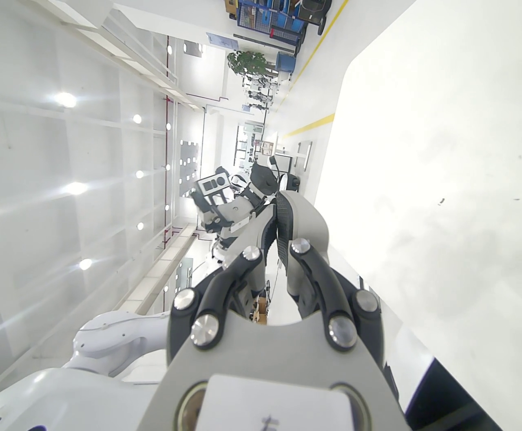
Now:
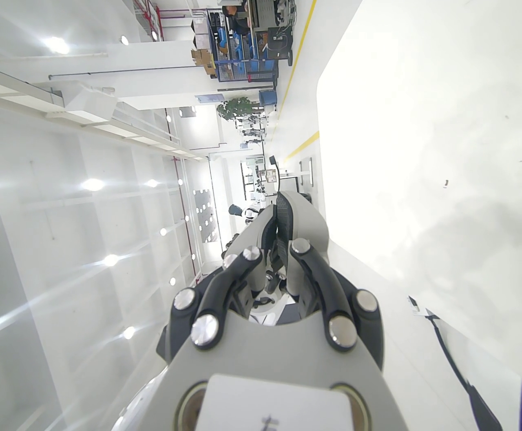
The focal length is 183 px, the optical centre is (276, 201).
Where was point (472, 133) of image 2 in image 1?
[483, 164]
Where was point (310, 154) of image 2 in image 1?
[312, 138]
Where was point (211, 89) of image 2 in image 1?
[226, 32]
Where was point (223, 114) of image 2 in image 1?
[233, 65]
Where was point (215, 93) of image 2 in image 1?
[230, 37]
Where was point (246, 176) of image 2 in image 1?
[240, 141]
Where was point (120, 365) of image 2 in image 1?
[71, 292]
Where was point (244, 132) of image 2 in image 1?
[249, 93]
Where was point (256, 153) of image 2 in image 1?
[256, 120]
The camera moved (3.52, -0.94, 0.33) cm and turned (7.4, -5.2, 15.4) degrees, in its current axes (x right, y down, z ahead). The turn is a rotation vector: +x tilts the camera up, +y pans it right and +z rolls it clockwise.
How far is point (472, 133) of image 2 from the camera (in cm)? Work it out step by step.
In image 1: (483, 164)
Lens distortion: small
Without the rotation = (483, 164) rotated by (-7.4, 5.2, -15.4) degrees = (499, 126)
Parallax in x = 499 - 472 = 27 px
Pixels from centre = 499 - 276 = 223 px
Depth = (focal length × move right - pixels from centre × move ahead) / parallax = (183 × 3.52 - 223 × 0.33) / 27 = (644.16 - 73.59) / 27 = 570.57 / 27 = 21.1 cm
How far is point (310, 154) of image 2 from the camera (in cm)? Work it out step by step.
In image 1: (312, 138)
Lens distortion: small
Without the rotation = (312, 138) rotated by (-7.4, 5.2, -15.4) degrees = (313, 153)
Parallax in x = 313 - 310 = 3 px, too small to triangulate
Depth ≈ 289.0 cm
